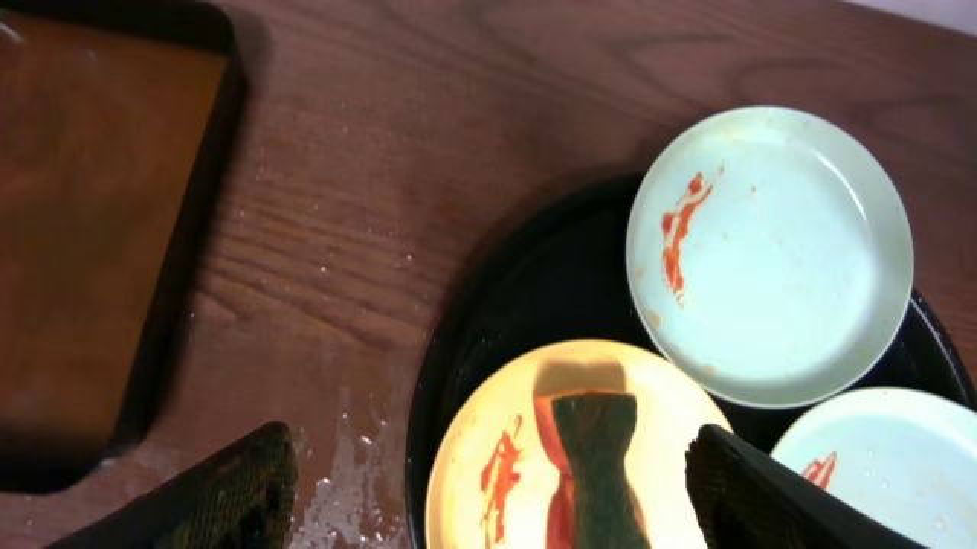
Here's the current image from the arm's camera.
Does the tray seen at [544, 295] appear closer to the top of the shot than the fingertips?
Yes.
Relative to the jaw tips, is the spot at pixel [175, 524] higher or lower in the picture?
Lower.
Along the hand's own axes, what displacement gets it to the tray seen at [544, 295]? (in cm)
Right: 3.3cm / down: 7.6cm / forward: 20.5cm.
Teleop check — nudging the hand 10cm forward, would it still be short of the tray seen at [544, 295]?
Yes.
